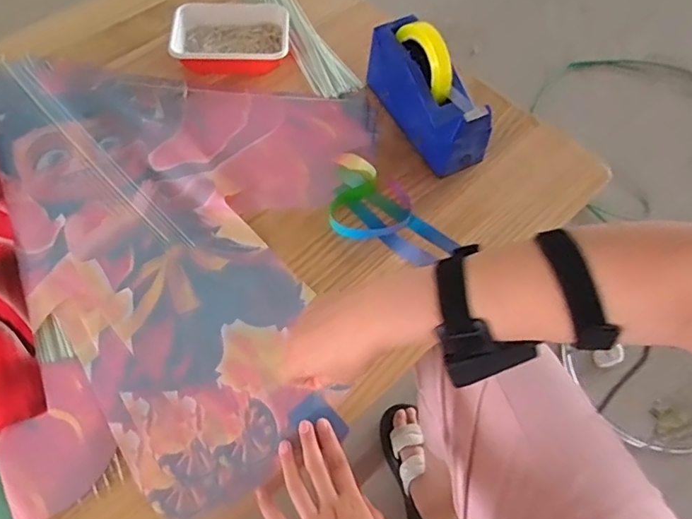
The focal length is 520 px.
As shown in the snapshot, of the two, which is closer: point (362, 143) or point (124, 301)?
point (124, 301)

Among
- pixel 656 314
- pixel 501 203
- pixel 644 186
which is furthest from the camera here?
pixel 644 186

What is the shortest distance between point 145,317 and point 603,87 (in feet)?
4.36

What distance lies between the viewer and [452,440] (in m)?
0.58

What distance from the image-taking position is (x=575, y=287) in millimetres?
322

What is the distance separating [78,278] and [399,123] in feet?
1.48

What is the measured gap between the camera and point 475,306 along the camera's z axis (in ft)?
1.15

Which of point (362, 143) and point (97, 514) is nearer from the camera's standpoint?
point (97, 514)

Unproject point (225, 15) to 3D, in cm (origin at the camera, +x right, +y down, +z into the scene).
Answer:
(-18.3, -37.0, 79.2)

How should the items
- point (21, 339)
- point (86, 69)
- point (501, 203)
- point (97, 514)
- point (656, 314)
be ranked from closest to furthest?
point (656, 314) < point (97, 514) < point (21, 339) < point (501, 203) < point (86, 69)

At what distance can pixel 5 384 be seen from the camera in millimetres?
520

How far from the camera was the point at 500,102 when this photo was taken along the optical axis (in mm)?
768

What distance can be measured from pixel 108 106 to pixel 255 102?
202mm

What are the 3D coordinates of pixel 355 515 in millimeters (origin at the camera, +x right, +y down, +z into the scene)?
(8, 230, 463)

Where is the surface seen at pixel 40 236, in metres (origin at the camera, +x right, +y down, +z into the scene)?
(-0.355, -0.026, 0.595)

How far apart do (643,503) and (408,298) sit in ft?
1.04

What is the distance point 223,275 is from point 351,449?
1.825ft

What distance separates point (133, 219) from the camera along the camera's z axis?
0.62 m

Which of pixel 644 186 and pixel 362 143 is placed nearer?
pixel 362 143

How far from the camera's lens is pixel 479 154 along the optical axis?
66.9 centimetres

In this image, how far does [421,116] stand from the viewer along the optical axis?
66.4 centimetres

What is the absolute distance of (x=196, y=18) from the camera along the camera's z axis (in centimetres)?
78.5

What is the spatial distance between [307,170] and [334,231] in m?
0.10
